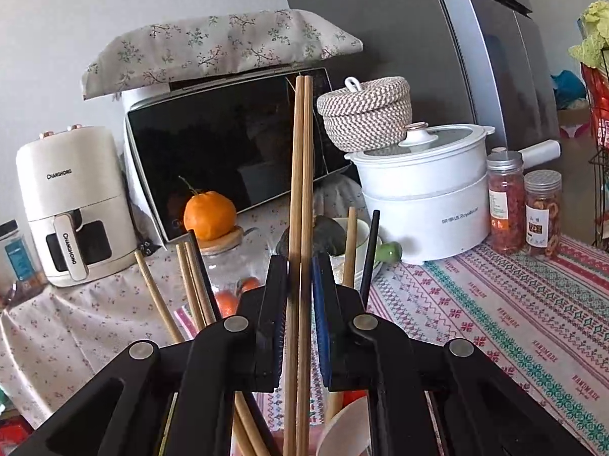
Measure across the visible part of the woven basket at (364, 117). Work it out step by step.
Physical size ≈ 15.0 cm
Opposite edges: (323, 118), (411, 108)
Apparent size = √((411 - 323)² + (118 - 108)²) = 89 px
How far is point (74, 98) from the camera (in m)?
0.643
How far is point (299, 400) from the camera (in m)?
0.098
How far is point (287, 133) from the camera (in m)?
0.639
